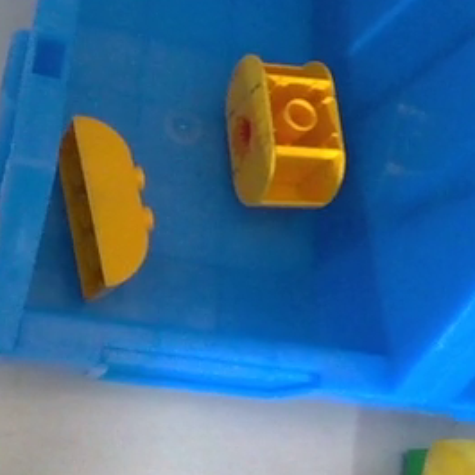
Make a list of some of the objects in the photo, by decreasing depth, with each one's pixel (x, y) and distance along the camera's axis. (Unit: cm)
1. yellow toy block: [285, 146]; 26.8 cm
2. yellow toy block: [110, 221]; 24.5 cm

